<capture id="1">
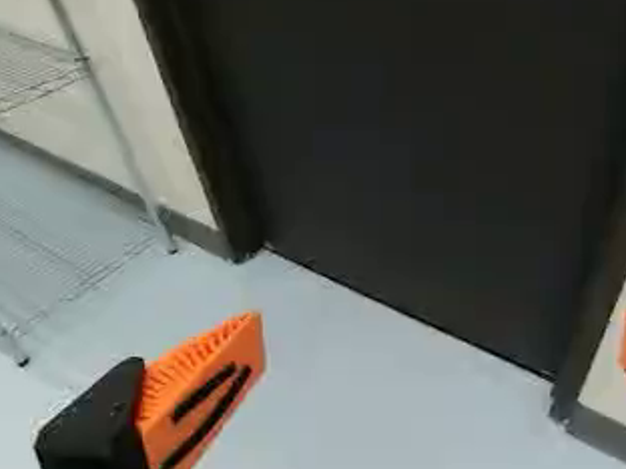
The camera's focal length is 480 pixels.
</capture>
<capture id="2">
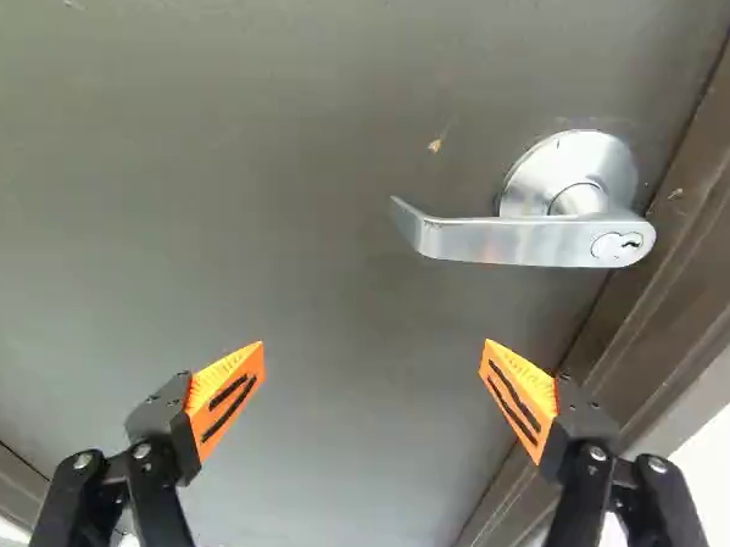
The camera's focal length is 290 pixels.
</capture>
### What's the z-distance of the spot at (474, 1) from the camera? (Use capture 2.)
~6.1 inches

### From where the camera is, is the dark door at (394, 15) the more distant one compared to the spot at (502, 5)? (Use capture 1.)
yes

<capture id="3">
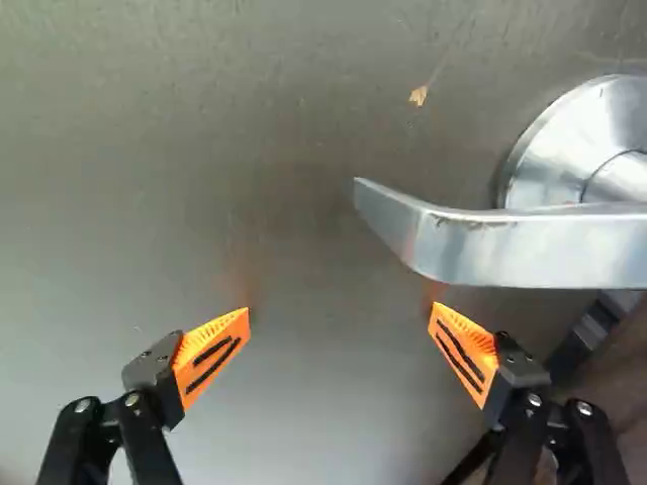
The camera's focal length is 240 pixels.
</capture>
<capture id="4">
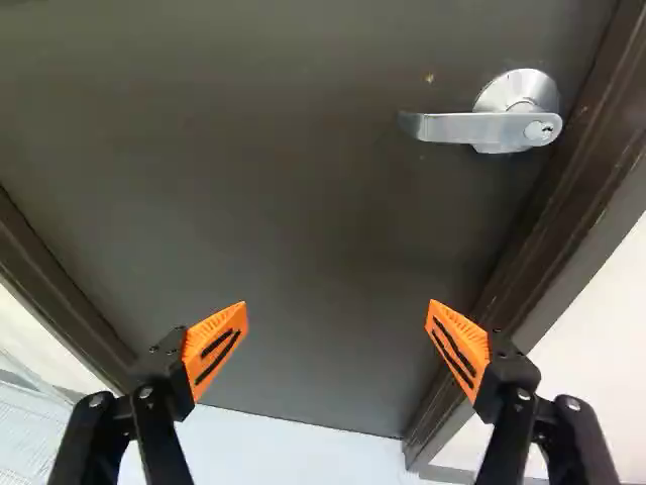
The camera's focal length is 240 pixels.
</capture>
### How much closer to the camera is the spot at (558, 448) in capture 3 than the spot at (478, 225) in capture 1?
29.5 inches

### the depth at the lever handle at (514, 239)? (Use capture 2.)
~6.0 inches

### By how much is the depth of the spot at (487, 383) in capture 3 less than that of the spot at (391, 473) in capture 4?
25.0 inches

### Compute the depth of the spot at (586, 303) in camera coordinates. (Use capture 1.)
~27.7 inches

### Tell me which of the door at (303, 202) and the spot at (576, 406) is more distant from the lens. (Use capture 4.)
the door at (303, 202)

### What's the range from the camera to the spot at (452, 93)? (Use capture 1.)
~27.9 inches

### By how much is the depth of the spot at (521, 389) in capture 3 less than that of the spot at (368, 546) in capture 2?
20.3 inches

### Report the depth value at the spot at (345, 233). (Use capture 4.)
~14.8 inches

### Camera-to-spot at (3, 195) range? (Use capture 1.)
~69.7 inches

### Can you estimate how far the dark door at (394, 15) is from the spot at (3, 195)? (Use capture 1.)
~60.1 inches

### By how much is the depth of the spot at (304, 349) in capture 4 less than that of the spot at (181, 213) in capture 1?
33.5 inches

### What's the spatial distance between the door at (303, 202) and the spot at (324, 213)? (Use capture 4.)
~1.4 inches

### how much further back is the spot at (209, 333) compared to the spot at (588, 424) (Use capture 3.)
~1.9 inches

